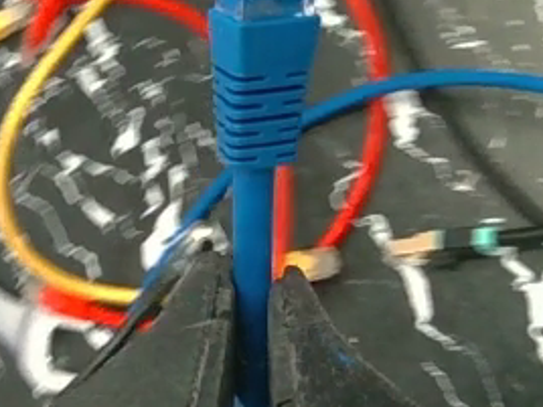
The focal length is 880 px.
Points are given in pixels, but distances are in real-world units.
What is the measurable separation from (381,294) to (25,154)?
0.666 feet

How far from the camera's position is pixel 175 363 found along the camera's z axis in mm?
98

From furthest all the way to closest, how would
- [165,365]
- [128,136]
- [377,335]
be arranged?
[128,136] > [377,335] > [165,365]

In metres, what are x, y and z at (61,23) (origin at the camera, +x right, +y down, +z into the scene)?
(-0.107, -0.092, 0.444)

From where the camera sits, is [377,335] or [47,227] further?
[47,227]

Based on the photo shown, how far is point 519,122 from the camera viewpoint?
0.34 metres

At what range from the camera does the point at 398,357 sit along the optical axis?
35.8cm

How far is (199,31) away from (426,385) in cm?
19.0

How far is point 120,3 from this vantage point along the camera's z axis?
0.43 meters

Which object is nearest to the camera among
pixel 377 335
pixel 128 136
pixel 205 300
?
pixel 205 300

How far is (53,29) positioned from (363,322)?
0.719 ft

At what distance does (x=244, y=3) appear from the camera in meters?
0.11

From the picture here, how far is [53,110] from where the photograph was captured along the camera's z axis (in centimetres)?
44.5

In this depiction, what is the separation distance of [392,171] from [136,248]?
129 mm

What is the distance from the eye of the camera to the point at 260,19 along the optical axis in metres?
0.11

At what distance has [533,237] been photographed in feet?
1.08

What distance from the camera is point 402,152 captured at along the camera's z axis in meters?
0.36

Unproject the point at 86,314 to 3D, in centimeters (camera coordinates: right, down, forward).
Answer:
(-8.6, 5.2, 41.0)

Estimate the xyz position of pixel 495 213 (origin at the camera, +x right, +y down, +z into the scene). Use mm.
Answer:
(88, 4, 345)

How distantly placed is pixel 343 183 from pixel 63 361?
164 millimetres

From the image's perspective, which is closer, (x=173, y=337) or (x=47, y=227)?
(x=173, y=337)

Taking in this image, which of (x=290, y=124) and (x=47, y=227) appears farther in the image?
(x=47, y=227)

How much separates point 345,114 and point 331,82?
16 millimetres
